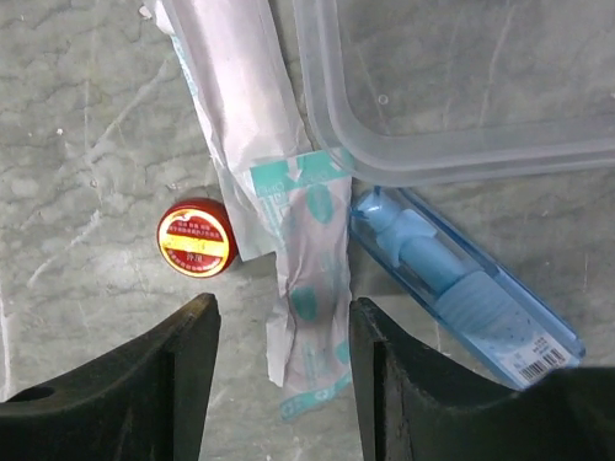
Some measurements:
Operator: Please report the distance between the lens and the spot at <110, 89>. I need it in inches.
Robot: Maybe 5.6 inches.
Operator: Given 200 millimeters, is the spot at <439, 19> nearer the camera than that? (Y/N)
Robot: Y
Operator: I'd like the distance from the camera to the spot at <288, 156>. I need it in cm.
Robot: 13.5 centimeters or so.
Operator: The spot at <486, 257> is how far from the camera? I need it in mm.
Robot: 143 millimeters from the camera.
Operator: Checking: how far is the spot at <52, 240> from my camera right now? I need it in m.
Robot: Estimated at 0.167 meters.
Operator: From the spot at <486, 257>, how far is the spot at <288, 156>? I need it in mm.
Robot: My estimate is 65 millimeters.
